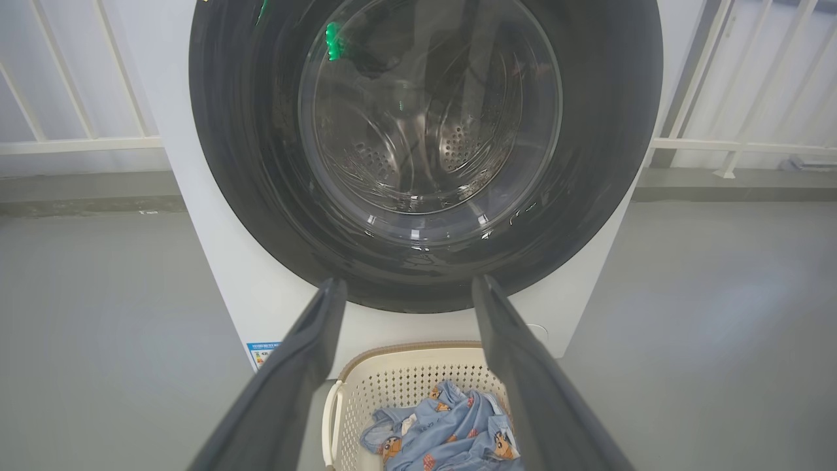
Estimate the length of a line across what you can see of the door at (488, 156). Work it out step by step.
Physical size ≈ 46.6 cm
Opposite edges: (204, 156), (643, 156)
Size in pixels = 643 - 204 = 439 px
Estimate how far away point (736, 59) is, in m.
1.16
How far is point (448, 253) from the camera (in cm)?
44.7
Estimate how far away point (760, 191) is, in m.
1.27
